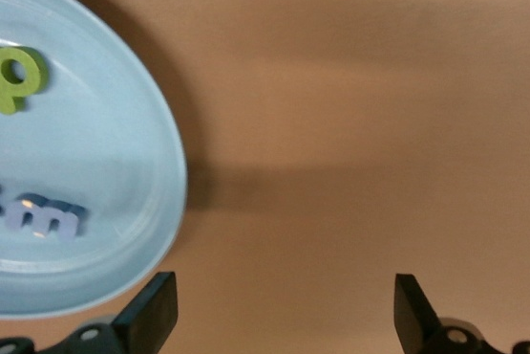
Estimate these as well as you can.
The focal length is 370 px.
In the gripper frame, how far must I translate up or down so I'm aligned with the blue plate at (x=92, y=143)?

Up by 65 millimeters

How far is the blue plate at (x=92, y=143) displaced sideways from the gripper fingers?

Left by 110 millimeters

